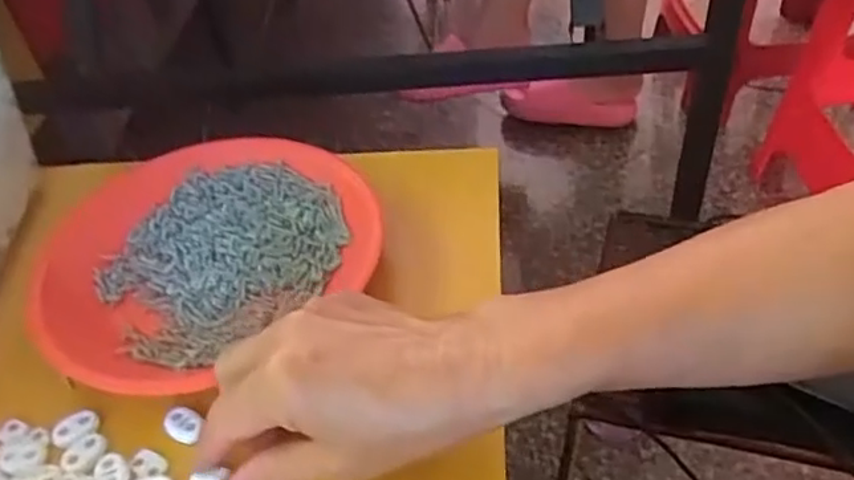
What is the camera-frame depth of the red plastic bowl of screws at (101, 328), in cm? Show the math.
Opposite edges: (46, 360), (348, 165)
Physical size parallel to the image plane ≈ 21.5 cm
Size in pixels = sqrt((348 - 46)^2 + (360 - 165)^2) = 359 px
Focal length ≈ 760 px
Distance from the camera = focal length * physical size / size in pixels = 760 * 21.5 / 359 = 45.5 cm
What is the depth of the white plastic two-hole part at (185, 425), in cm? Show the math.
Opposite edges: (162, 422), (203, 422)
Physical size parallel to the image plane ≈ 2.0 cm
Size in pixels = 203 - 162 = 41 px
Distance from the camera = focal length * physical size / size in pixels = 760 * 2.0 / 41 = 37.1 cm
